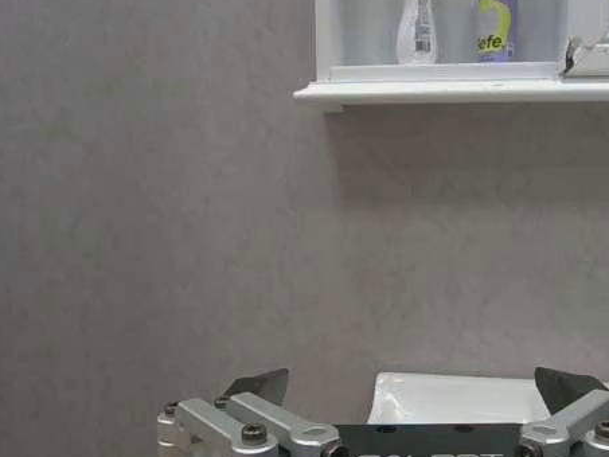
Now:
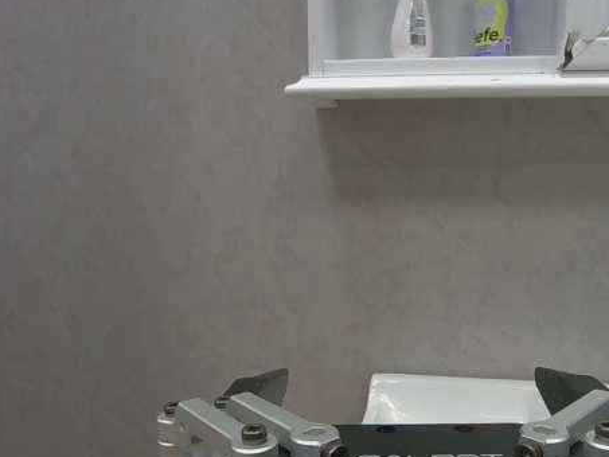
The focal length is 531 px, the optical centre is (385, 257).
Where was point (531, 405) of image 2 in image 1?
[532, 405]
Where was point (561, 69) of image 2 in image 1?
[562, 75]
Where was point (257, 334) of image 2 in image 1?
[265, 333]
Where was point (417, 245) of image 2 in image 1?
[422, 246]
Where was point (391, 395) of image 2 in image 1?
[396, 394]
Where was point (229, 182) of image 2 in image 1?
[238, 185]
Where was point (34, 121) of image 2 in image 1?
[48, 126]
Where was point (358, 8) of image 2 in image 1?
[364, 15]
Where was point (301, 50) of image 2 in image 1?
[309, 57]
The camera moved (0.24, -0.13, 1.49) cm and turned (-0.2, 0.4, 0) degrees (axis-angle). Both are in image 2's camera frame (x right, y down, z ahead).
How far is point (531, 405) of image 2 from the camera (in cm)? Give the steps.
Same point in image 1: (532, 405)
Lens distortion: small
Without the rotation = (532, 405) rotated by (0.2, -0.4, 0) degrees = (528, 403)
Parallax in x = 528 - 531 = -3 px, too small to triangulate
Estimated depth ≈ 69.4 cm
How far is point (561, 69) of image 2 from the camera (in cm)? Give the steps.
Same point in image 1: (562, 75)
Lens distortion: small
Without the rotation = (562, 75) rotated by (0.2, -0.4, 0) degrees = (558, 73)
Parallax in y = 73 - 69 = 4 px, too small to triangulate
Estimated depth ≈ 54.6 cm
